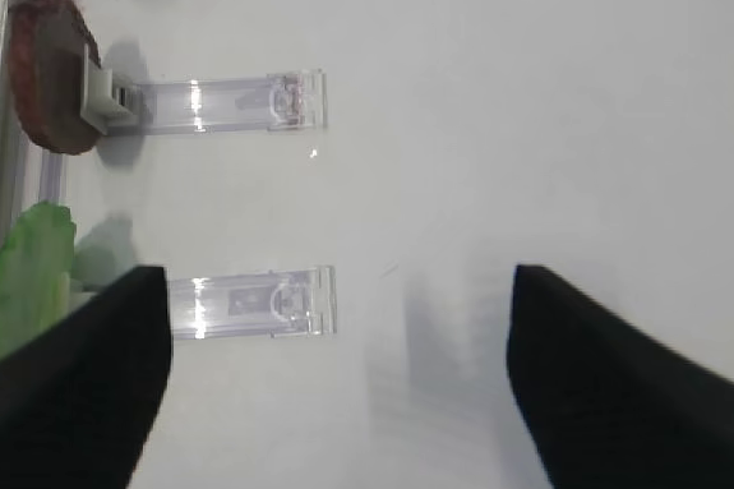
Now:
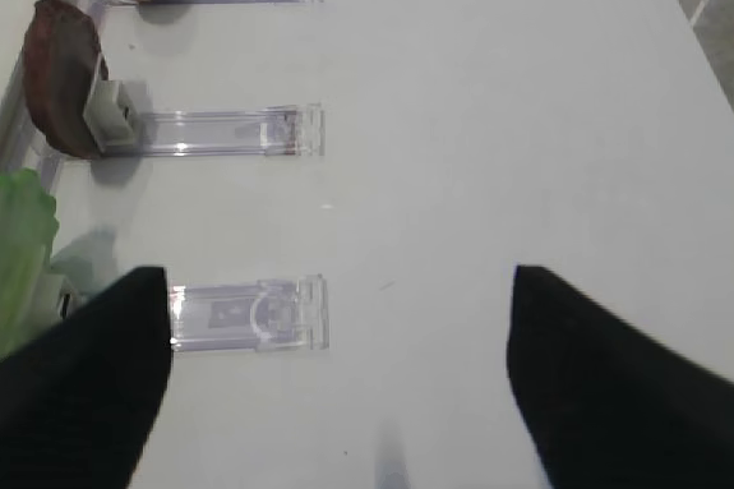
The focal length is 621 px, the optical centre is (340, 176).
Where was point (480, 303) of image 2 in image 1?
[477, 287]
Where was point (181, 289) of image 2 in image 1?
[199, 279]
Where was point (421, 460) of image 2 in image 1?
[419, 433]
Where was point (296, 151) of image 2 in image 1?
[299, 126]
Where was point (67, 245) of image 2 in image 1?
[87, 234]
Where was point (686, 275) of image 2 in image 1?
[676, 255]
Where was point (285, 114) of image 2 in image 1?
[285, 82]
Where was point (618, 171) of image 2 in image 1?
[625, 140]
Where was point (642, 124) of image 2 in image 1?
[658, 82]
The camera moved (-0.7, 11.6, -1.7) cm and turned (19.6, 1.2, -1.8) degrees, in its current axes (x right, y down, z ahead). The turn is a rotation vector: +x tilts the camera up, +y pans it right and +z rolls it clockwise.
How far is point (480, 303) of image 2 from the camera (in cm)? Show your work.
In image 1: (477, 287)
Lens distortion: small
Without the rotation = (477, 287) rotated by (-19.6, -1.2, 1.8) degrees = (473, 534)
Parallax in y = 534 − 303 = 231 px
Pixels from centre = 534 − 176 = 358 px
Depth = (focal length × move down − pixels from centre × move ahead) ÷ parallax = (621 × 11.6 − 358 × (-1.7)) ÷ 231 = (7203.6 − (-608.6)) ÷ 231 = 7812.2 ÷ 231 = 33.8 cm
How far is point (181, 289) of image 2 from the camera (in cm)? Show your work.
In image 1: (199, 279)
Lens distortion: small
Without the rotation = (199, 279) rotated by (-19.6, -1.2, 1.8) degrees = (159, 516)
Parallax in y = 516 − 289 = 227 px
Pixels from centre = 516 − 176 = 340 px
Depth = (focal length × move down − pixels from centre × move ahead) ÷ parallax = (621 × 11.6 − 340 × (-1.7)) ÷ 227 = (7203.6 − (-578)) ÷ 227 = 7781.6 ÷ 227 = 34.3 cm
